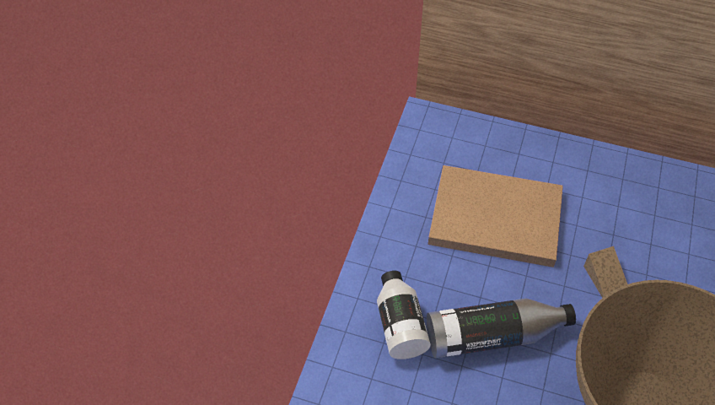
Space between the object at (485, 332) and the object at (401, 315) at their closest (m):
0.004
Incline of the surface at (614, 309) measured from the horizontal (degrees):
72
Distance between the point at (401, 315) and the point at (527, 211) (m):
0.287
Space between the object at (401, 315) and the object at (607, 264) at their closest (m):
0.265
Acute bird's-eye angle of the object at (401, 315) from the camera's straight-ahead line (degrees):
11
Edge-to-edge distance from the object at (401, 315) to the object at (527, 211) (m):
0.083
